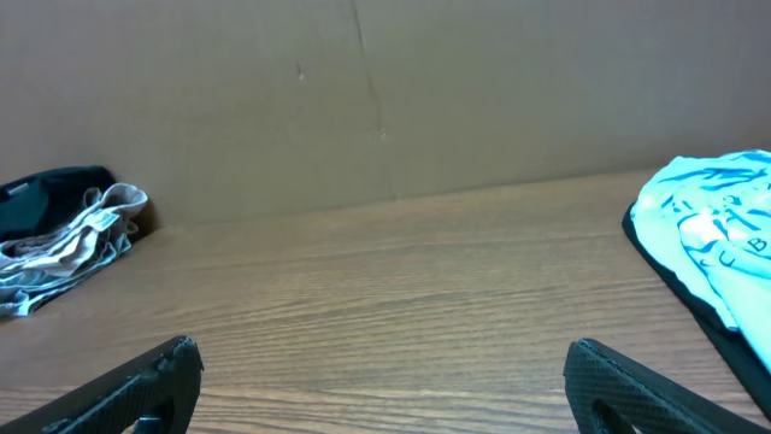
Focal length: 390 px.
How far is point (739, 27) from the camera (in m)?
0.471
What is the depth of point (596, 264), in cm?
39.4
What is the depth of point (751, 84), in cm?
49.9
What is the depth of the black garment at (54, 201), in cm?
63.8
